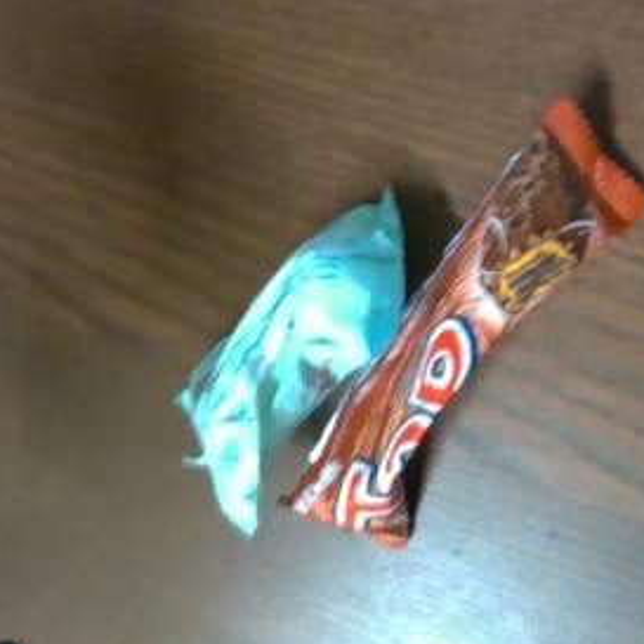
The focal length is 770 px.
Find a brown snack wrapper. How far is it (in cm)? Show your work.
Position in the image: (562, 204)
Edge pixels: (334, 522), (602, 151)
Size in the image = sqrt((602 - 334)**2 + (522 - 151)**2) = 458 px
Physical size ~ 15.8 cm
Distance from the camera = focal length * physical size / size in the image = 770 * 15.8 / 458 = 26.6 cm
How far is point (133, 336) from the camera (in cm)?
33.6
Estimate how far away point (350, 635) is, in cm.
32.0
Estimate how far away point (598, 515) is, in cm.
28.2
